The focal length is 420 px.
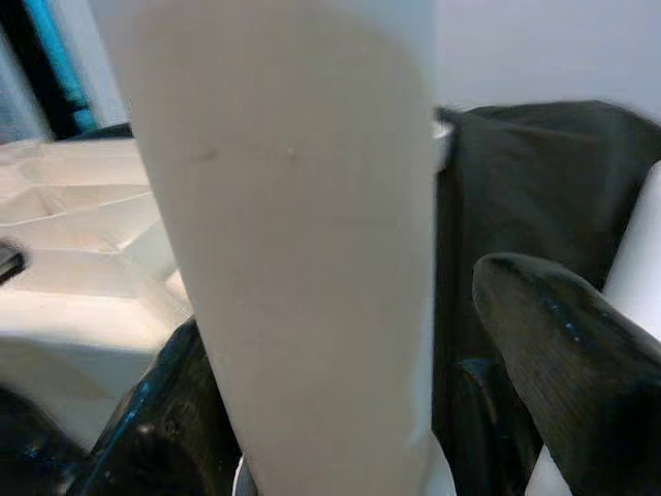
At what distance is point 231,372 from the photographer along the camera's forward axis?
6.2 centimetres

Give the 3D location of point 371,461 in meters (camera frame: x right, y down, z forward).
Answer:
(0.006, 0.035, 0.066)

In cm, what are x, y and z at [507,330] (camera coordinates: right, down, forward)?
(3.2, 1.6, 7.6)

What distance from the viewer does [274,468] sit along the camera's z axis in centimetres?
6.5

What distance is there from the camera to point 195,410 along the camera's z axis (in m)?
0.06

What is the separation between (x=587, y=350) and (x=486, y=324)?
0.078 ft

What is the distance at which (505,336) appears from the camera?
0.08m

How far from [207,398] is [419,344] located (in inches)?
1.32

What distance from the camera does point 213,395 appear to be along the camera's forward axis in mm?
63

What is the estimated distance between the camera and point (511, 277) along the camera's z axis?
0.252ft

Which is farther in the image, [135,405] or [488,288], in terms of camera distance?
[488,288]

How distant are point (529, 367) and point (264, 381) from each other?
42 mm

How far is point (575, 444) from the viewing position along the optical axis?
60 millimetres

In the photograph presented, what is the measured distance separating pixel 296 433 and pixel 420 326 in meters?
0.03

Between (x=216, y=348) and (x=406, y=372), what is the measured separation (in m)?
0.03

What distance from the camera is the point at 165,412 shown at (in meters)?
0.06

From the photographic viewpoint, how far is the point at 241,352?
6.0 centimetres

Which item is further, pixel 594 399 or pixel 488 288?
pixel 488 288

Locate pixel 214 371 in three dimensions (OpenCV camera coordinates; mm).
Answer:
(-18, 20, 63)

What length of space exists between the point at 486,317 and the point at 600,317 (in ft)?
0.07
